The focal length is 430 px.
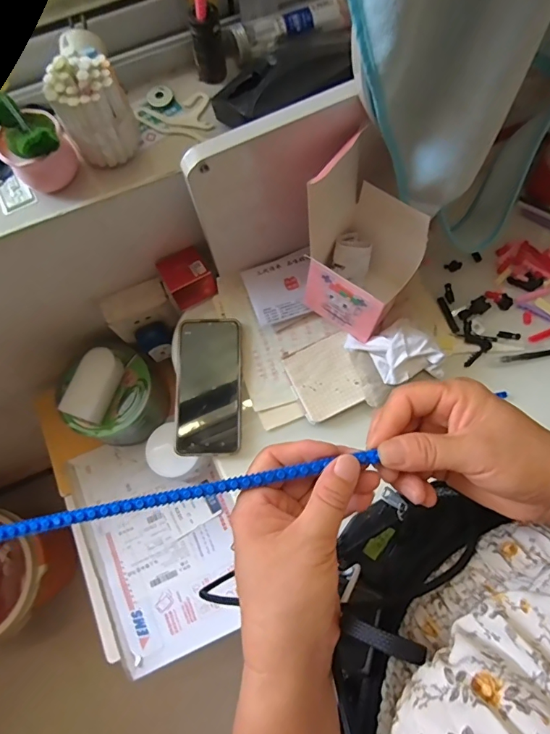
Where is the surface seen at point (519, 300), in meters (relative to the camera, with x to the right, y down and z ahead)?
(0.306, -0.084, 0.543)

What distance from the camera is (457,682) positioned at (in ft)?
0.57

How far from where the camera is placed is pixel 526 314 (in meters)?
0.54

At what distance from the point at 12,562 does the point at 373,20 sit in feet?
4.15

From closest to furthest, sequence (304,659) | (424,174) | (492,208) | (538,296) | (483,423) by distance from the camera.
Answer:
(304,659)
(483,423)
(424,174)
(492,208)
(538,296)

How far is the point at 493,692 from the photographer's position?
16.8 cm

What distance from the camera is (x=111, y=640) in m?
0.61

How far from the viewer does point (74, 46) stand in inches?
14.83

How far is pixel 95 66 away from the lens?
35.3cm

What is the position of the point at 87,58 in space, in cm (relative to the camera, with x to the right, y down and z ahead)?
(-15.4, -25.3, 35.6)

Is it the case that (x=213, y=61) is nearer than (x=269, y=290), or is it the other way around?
(x=213, y=61)

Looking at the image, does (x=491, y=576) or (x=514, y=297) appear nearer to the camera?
(x=491, y=576)

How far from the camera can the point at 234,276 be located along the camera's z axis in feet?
1.82

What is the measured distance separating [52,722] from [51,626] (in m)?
0.24

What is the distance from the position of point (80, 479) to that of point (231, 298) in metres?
0.38

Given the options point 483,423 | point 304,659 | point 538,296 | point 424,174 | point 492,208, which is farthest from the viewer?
point 538,296

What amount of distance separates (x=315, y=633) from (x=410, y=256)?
395 mm

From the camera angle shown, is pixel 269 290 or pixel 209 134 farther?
pixel 269 290

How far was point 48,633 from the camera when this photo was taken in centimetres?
117.3

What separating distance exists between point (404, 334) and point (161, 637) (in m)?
0.53

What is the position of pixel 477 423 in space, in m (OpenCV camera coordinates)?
(0.116, 0.032, 0.250)

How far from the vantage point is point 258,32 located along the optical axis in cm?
43.8

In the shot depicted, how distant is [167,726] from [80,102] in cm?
157.8
